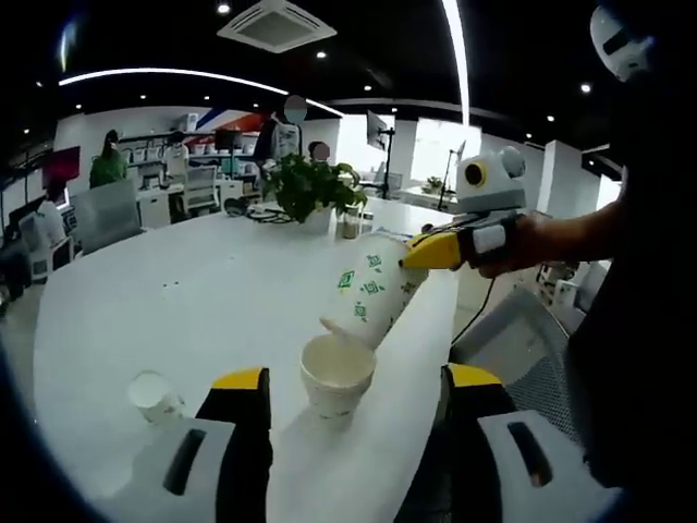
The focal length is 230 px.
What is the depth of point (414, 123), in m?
5.00
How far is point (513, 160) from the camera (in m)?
0.19
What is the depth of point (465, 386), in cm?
7.7
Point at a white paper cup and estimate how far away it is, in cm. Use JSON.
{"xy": [376, 289], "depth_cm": 17.1}
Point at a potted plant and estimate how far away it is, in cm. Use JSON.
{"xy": [306, 185], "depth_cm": 73.0}
